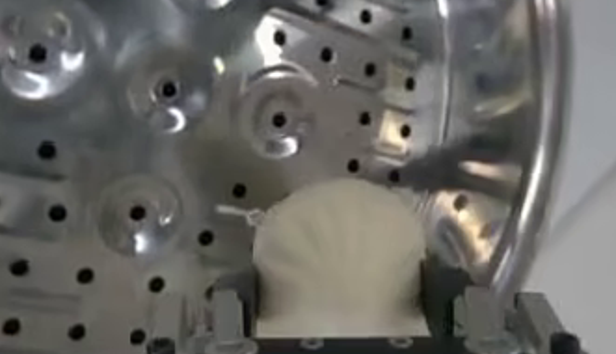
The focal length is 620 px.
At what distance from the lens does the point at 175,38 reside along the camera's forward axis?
246 millimetres

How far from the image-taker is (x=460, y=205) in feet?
0.940

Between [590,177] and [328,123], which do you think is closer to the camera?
[328,123]

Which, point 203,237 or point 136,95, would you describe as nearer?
point 136,95

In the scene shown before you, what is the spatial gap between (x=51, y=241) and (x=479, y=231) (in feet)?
0.585

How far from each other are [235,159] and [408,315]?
0.323ft

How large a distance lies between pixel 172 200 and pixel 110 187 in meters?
0.025

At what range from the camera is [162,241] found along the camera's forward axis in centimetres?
25.7

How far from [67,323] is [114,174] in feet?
0.202

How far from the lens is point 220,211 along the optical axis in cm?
26.6

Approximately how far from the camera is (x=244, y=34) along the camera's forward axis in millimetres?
258

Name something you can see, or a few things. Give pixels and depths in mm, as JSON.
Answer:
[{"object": "bun", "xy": [337, 265], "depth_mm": 218}, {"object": "holed tray", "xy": [47, 66], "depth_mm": 225}]

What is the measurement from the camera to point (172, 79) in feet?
0.811

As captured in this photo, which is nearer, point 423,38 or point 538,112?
point 538,112

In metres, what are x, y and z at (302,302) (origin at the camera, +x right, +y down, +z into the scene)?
(-0.002, 0.043, 0.214)

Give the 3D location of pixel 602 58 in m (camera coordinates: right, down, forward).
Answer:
(0.278, -0.112, 0.570)

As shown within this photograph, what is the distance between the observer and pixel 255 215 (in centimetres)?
27.3

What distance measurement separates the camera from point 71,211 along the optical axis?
0.239 metres
